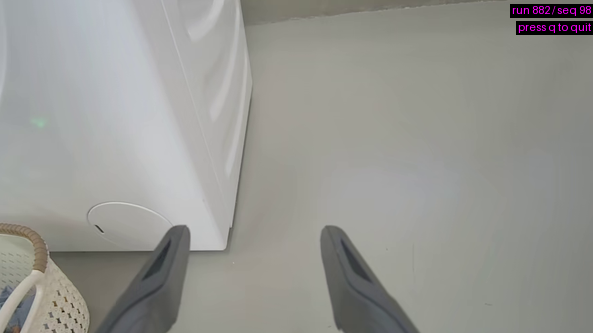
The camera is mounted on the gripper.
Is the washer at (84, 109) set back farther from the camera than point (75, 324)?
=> No
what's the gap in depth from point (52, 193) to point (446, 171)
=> Roughly 7.3 inches
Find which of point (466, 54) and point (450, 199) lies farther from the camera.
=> Point (466, 54)
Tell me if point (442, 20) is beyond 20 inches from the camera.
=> Yes
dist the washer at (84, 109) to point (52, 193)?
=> Roughly 5.4 inches
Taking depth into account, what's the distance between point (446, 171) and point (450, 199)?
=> Roughly 2.0 inches
